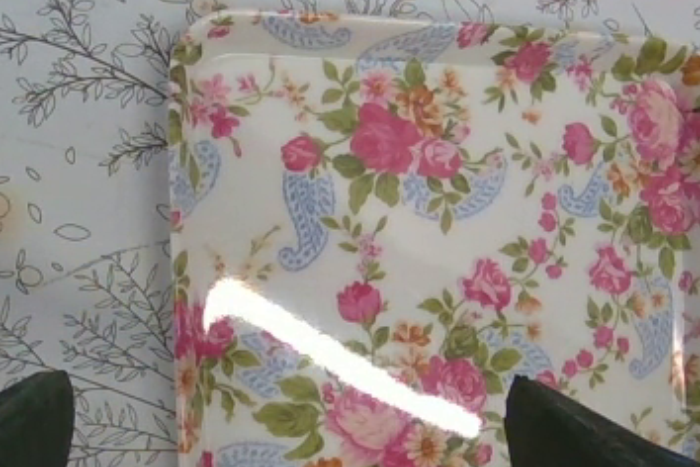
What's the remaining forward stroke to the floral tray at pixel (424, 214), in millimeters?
117

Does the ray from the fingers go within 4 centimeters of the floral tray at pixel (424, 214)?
Nope.

